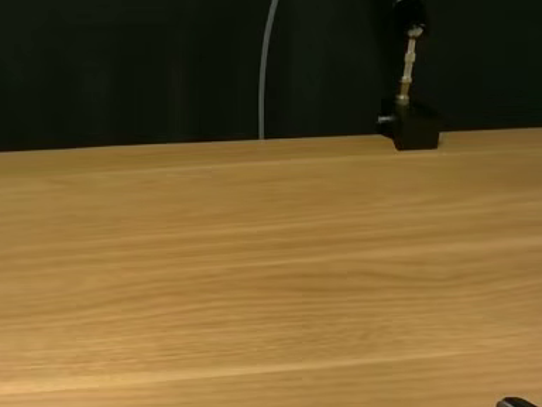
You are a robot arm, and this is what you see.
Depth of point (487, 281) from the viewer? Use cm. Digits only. 39.9
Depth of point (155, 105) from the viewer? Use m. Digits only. 0.673
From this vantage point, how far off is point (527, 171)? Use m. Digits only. 0.569
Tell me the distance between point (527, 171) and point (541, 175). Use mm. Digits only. 13
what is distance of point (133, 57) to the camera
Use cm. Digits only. 64.4
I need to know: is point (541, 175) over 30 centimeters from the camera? yes
